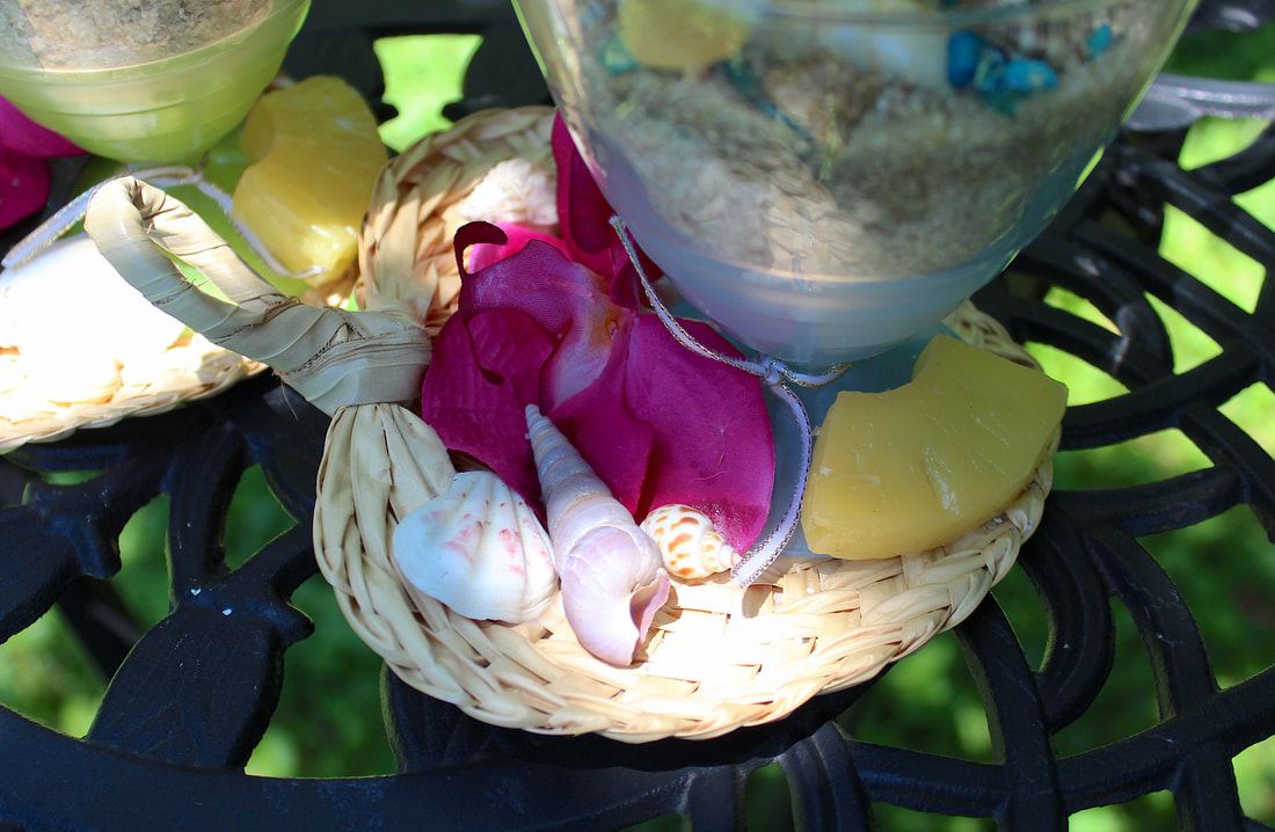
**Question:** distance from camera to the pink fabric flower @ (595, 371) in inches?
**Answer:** 12.3 in

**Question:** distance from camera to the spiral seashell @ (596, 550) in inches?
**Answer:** 10.8 in

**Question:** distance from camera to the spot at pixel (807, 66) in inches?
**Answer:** 8.8 in

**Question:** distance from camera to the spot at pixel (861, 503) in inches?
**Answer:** 11.4 in

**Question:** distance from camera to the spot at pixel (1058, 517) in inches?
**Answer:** 13.3 in

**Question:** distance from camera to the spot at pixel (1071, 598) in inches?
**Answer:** 12.8 in

